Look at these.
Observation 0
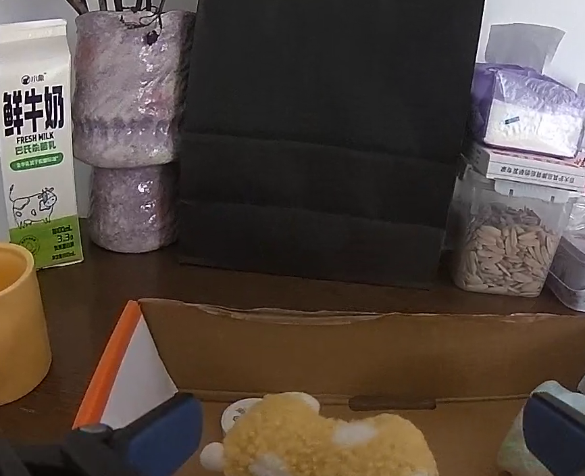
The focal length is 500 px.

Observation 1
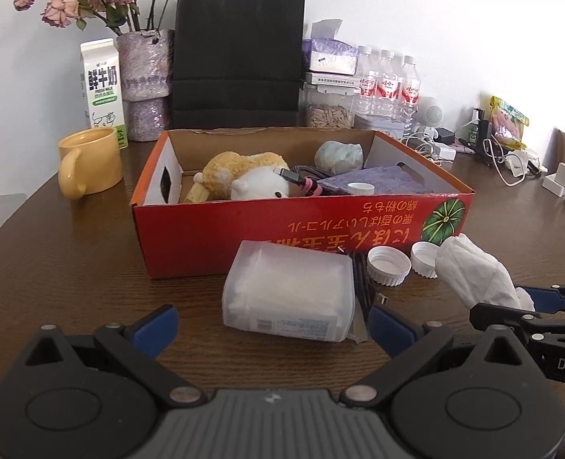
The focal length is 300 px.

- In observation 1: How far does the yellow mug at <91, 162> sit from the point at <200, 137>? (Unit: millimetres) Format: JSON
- {"value_mm": 158}
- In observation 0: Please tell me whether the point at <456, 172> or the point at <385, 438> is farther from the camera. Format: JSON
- {"value": "point at <456, 172>"}
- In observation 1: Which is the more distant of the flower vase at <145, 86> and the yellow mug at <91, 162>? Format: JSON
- {"value": "flower vase"}
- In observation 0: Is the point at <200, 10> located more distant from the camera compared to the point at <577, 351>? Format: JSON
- {"value": true}
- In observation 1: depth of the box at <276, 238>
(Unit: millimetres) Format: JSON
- {"value_mm": 237}
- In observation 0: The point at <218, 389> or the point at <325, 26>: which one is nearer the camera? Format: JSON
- {"value": "point at <218, 389>"}
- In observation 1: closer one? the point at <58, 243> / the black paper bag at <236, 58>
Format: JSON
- {"value": "point at <58, 243>"}
